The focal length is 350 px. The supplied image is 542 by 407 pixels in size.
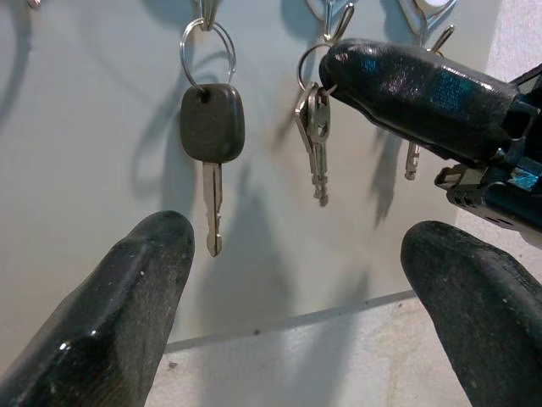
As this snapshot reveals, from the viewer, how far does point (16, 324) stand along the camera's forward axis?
0.521 ft

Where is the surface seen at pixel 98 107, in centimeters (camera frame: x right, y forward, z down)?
(-7.3, 14.2, -3.9)

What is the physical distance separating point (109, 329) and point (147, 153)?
11.1 centimetres

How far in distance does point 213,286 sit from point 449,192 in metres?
0.127

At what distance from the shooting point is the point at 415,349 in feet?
0.920

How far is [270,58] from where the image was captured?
0.161m

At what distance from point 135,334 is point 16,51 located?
12.4 cm

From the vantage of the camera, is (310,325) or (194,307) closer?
(194,307)

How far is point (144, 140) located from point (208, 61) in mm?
45

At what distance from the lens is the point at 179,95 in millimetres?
152

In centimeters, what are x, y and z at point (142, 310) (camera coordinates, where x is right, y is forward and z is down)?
(-2.6, 6.7, 2.1)

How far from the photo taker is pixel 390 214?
0.219 meters

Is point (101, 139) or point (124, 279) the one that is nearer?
point (124, 279)

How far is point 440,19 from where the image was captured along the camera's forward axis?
187 mm

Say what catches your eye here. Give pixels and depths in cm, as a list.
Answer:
- keys (313, 136): 16.2 cm

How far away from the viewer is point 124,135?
0.149 meters

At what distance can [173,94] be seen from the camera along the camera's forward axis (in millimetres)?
151

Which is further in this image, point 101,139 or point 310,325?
point 310,325
